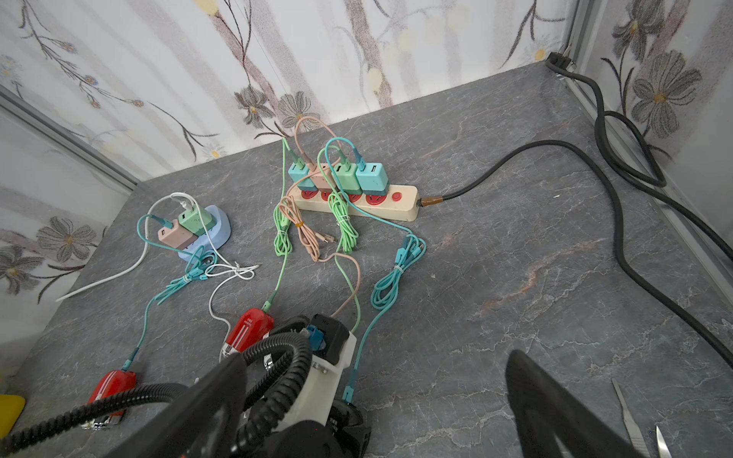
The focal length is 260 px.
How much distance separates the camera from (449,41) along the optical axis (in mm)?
505

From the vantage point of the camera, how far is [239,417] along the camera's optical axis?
0.297ft

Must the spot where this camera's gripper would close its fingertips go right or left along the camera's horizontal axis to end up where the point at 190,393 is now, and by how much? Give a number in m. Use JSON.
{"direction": "left", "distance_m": 0.052}

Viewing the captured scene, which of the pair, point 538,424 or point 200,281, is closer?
point 538,424

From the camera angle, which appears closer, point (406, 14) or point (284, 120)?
point (406, 14)

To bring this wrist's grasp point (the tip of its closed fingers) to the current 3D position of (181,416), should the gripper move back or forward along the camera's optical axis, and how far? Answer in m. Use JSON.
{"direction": "back", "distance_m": 0.030}

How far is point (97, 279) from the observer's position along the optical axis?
0.58 m

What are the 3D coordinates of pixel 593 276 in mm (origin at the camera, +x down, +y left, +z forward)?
(58, -255, 297)

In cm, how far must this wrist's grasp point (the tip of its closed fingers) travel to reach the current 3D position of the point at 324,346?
14.1

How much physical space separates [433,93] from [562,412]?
0.59m

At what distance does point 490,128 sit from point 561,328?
32.1 centimetres

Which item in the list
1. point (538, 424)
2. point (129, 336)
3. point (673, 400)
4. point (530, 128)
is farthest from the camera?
point (129, 336)

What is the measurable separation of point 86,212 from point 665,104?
122.4 cm

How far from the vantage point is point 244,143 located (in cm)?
70.1

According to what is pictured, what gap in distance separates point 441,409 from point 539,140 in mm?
393

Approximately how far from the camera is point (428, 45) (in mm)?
512

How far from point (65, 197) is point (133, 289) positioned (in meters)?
0.37

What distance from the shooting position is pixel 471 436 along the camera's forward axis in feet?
0.84

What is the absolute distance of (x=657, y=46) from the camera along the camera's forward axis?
13.73 inches

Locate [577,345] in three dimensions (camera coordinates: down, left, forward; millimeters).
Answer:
(120, -214, 269)

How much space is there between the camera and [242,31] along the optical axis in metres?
0.51

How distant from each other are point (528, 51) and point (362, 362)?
613mm

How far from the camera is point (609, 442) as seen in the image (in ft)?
0.20

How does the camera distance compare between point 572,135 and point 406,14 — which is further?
point 406,14

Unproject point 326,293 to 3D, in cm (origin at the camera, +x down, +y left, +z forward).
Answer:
(10.0, 6.8, 39.1)

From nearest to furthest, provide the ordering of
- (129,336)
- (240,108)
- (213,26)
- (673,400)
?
(673,400), (129,336), (213,26), (240,108)

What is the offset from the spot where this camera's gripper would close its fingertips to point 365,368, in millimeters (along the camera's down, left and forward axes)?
(119, 9, 226)
